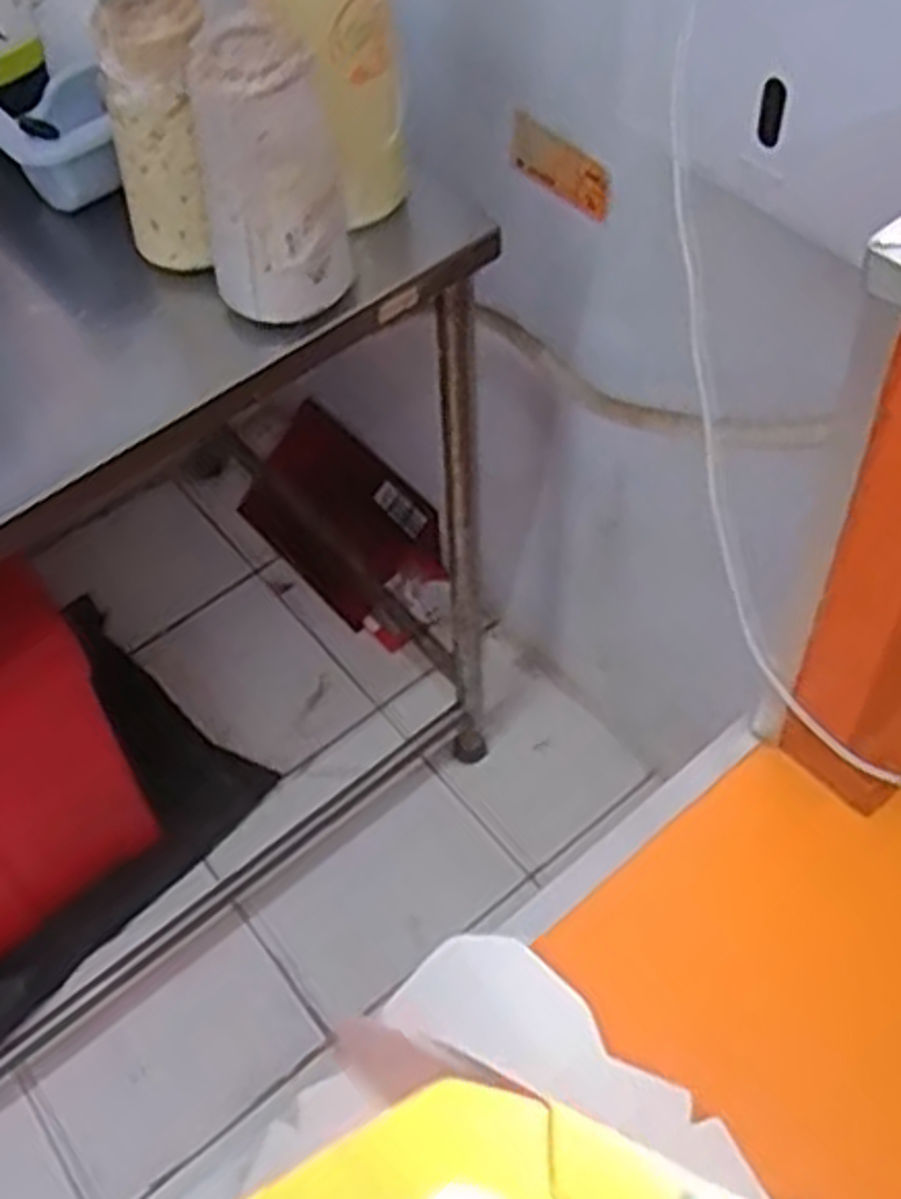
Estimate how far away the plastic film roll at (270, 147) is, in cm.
79.4
